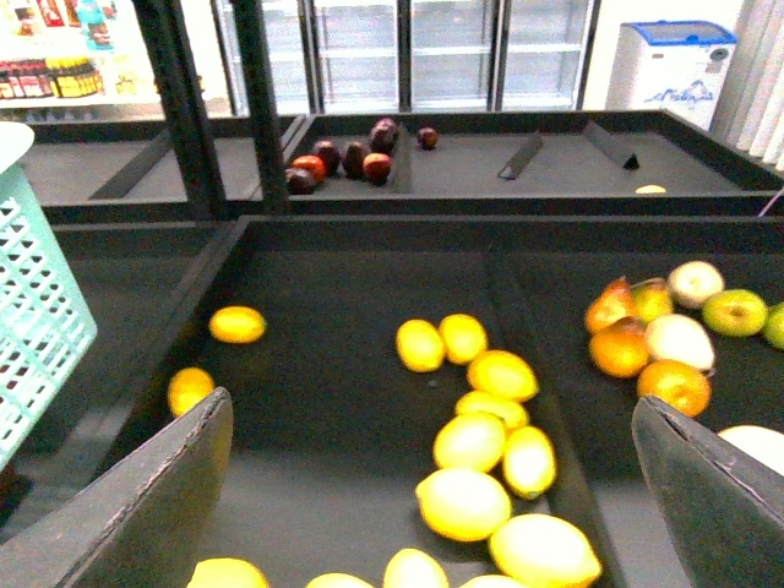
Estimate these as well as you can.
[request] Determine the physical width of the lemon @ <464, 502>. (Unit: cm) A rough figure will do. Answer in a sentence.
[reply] The true width of the lemon @ <464, 502> is 8 cm.
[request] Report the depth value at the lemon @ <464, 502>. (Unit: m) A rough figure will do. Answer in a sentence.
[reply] From where the picture was taken, the lemon @ <464, 502> is about 0.46 m away.
